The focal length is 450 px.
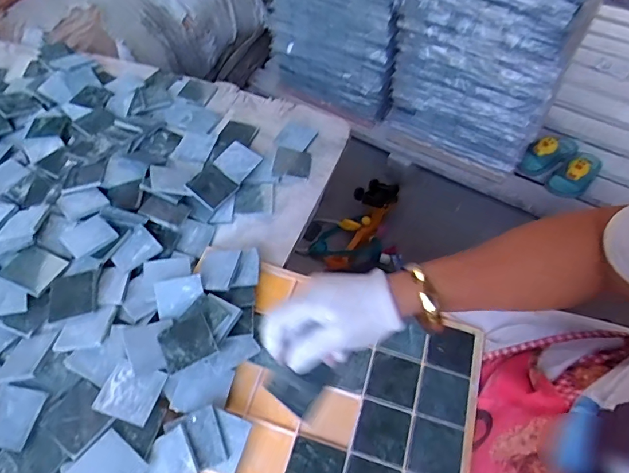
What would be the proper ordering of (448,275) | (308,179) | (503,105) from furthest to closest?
1. (503,105)
2. (308,179)
3. (448,275)

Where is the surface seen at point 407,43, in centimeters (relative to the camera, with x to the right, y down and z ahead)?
(22.9, -47.3, 110.5)

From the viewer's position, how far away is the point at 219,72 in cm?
127.2

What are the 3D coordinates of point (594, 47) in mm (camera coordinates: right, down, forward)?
(979, -658, 1564)

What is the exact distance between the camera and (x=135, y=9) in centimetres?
102.5

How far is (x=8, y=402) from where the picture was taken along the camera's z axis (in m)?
0.415

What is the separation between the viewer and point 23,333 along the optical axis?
458 mm

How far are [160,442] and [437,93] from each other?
101.3 centimetres

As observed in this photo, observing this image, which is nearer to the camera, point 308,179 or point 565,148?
point 308,179

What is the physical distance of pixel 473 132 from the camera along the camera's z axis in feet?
3.751

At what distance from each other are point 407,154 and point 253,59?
0.566m

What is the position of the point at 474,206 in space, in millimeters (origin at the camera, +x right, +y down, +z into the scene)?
(429, -81, 1205)

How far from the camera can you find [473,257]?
0.390 m

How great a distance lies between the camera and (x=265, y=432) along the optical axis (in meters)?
0.429

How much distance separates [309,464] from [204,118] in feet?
1.606

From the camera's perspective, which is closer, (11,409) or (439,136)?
(11,409)

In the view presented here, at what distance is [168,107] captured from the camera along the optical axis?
2.261 feet

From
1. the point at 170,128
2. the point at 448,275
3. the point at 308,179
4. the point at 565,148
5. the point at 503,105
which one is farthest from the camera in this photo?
the point at 565,148

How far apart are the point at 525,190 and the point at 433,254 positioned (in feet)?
0.936

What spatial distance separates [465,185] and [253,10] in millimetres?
800

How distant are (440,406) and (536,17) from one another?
29.60 inches

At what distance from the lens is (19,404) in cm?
41.2

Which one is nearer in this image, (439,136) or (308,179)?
(308,179)
